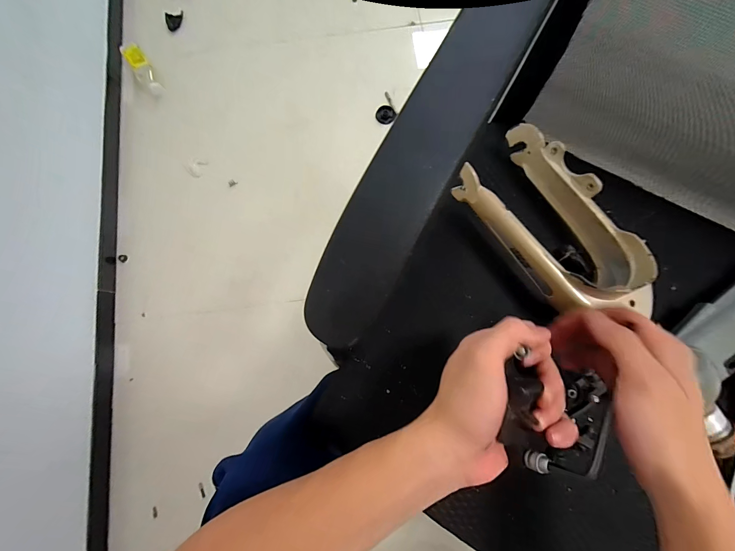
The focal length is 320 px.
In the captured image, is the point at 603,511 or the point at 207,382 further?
the point at 207,382

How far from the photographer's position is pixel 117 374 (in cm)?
79.2

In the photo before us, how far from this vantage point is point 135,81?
0.937 m

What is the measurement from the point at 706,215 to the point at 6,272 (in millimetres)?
964

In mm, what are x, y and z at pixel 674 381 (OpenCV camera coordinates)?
(187, 64, 192)

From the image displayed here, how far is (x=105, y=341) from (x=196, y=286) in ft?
0.780

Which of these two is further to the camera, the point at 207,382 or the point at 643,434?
the point at 207,382

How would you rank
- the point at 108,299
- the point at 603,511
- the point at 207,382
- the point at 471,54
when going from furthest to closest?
the point at 207,382 → the point at 108,299 → the point at 603,511 → the point at 471,54

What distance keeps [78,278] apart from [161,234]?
0.202m

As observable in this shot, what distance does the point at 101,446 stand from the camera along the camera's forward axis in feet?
2.359

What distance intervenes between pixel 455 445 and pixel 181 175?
0.940 metres

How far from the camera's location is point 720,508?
177 mm

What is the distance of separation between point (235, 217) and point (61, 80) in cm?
45.4

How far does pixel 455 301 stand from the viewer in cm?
35.0

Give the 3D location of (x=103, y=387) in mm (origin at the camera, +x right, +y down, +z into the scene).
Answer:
(-621, 265, 750)

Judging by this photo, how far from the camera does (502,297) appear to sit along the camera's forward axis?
1.149ft

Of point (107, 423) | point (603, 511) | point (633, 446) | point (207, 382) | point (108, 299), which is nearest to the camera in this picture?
point (633, 446)

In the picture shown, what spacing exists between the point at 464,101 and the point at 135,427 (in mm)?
1020

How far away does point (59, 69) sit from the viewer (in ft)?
2.339

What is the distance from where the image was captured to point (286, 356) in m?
1.038

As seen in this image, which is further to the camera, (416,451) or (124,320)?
(124,320)

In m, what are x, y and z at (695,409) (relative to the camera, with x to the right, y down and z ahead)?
(0.195, 0.080, 0.188)

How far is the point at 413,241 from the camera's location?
0.529ft
